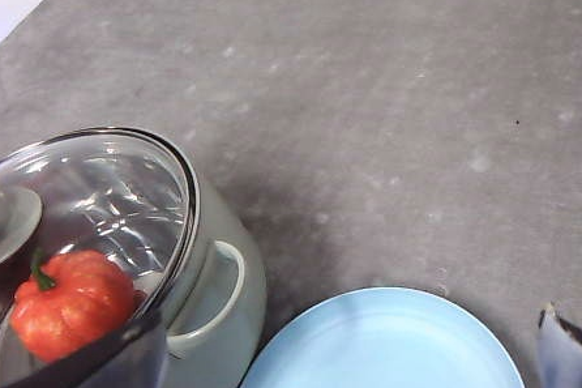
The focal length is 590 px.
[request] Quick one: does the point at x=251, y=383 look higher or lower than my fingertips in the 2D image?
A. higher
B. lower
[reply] B
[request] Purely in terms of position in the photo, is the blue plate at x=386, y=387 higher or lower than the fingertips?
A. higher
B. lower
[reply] B
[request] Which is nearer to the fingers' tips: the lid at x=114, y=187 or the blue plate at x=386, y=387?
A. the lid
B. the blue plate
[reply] B
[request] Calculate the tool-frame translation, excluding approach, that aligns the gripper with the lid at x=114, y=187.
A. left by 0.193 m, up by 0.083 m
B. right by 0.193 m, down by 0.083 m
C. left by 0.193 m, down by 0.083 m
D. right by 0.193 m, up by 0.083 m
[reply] C
